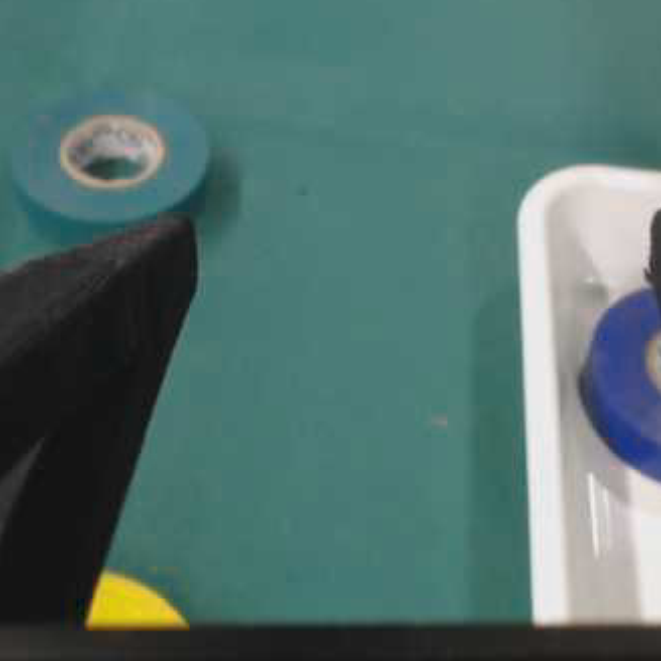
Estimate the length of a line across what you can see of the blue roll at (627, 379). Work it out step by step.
True span: about 6.1 cm
Endpoints: (607, 308), (658, 482)
Apparent span = sqrt((658 - 607)^2 + (482 - 308)^2) = 181 px
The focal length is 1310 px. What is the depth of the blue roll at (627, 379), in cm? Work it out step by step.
Distance = focal length * true span / apparent span = 1310 * 6.1 / 181 = 44.1 cm
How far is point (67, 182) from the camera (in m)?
0.460
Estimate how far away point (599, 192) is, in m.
0.462
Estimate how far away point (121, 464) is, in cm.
13.2
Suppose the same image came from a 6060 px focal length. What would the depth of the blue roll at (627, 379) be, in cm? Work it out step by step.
Distance = focal length * true span / apparent span = 6060 * 6.1 / 181 = 204.2 cm
